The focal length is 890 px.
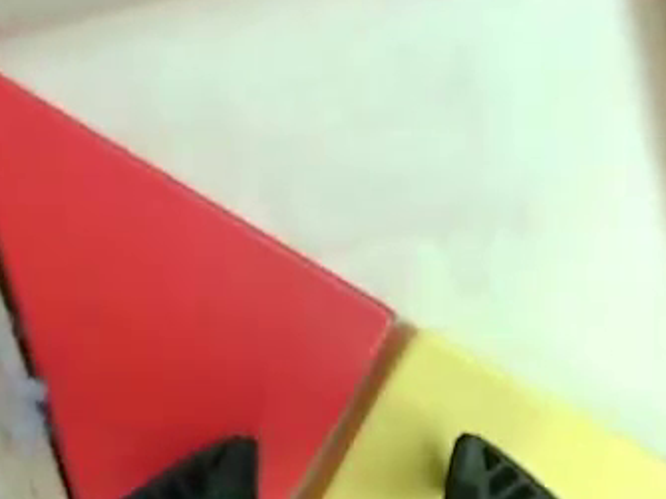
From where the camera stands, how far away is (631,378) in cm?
13.7

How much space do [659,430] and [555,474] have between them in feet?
0.070

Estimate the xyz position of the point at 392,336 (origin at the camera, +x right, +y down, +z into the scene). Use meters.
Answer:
(0.008, 0.012, 0.124)

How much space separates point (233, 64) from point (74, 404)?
50 mm

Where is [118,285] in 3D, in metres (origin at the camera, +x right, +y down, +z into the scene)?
(-0.028, 0.005, 0.116)

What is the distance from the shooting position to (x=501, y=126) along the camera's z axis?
0.131 meters

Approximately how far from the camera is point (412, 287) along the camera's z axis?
13.0 cm

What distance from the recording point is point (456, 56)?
12.9 cm

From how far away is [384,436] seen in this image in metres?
0.123

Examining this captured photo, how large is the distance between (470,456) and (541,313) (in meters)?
0.030

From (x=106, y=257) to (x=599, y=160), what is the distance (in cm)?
7.2

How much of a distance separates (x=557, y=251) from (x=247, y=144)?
0.159 ft

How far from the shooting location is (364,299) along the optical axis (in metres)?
0.122

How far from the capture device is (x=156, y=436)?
4.65 inches

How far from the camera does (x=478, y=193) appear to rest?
0.430 ft

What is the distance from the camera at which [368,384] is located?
123 mm

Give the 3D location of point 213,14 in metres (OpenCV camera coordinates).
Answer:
(-0.016, -0.031, 0.122)

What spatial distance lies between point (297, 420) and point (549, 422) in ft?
0.120
